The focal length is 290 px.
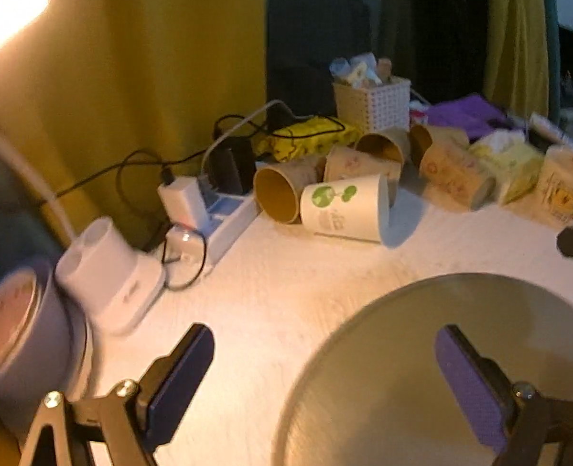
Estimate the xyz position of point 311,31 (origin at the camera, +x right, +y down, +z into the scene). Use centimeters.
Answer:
(3.8, -41.2, 49.5)

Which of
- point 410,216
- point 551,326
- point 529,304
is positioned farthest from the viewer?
point 410,216

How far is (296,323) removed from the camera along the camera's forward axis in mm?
242

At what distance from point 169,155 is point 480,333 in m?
0.361

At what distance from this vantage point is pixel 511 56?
0.649m

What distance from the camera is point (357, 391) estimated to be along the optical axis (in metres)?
0.181

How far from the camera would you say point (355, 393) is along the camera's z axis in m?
0.181

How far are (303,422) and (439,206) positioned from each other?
290 millimetres

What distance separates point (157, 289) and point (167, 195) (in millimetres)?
100

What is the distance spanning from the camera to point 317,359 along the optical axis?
0.209m

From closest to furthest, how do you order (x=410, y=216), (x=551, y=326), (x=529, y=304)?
(x=551, y=326) < (x=529, y=304) < (x=410, y=216)

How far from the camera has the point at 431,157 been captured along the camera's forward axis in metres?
0.321

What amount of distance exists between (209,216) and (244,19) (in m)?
0.242

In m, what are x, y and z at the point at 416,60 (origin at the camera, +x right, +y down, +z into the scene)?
(0.473, -0.678, 0.905)

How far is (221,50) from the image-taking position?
0.290 meters

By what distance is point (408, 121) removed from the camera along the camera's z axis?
440 mm

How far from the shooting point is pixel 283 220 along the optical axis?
1.149 ft

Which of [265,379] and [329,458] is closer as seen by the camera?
[329,458]

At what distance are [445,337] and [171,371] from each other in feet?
0.327

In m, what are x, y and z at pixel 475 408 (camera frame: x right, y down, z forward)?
(0.059, 0.056, 0.067)

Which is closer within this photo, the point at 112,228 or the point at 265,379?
the point at 265,379

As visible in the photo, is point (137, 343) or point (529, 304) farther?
point (137, 343)

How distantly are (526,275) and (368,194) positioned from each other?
18.7 cm
